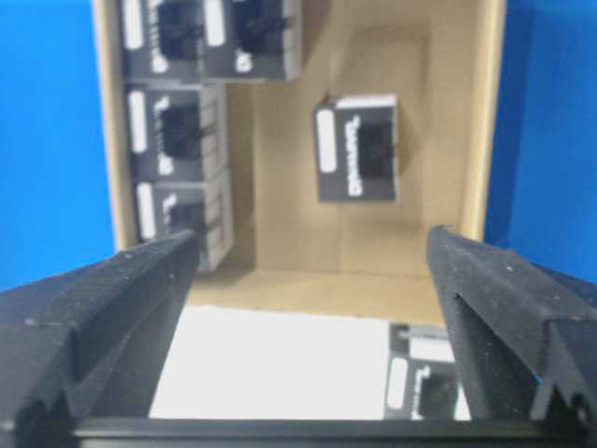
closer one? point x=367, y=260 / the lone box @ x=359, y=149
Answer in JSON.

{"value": "lone box @ x=359, y=149"}

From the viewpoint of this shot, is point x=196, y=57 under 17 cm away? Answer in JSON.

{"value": false}

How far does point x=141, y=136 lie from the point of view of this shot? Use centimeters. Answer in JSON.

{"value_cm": 37.7}

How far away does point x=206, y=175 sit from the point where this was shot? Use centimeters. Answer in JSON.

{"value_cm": 38.3}

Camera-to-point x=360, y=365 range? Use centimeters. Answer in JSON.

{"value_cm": 46.3}

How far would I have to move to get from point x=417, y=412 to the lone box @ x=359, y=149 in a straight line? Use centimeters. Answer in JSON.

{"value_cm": 17.6}

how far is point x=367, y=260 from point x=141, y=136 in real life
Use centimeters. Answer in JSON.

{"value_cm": 17.9}

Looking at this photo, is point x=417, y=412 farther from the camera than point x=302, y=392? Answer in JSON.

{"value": false}

